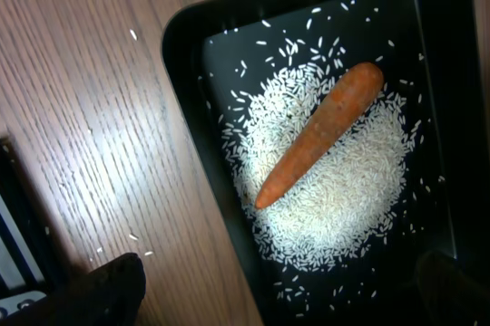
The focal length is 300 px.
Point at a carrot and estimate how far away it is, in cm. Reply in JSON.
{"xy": [350, 98], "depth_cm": 19.4}
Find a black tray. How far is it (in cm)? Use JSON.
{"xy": [453, 211], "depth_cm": 25.1}
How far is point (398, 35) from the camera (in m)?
0.213
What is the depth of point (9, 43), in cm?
19.2
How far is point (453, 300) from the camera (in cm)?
7.8
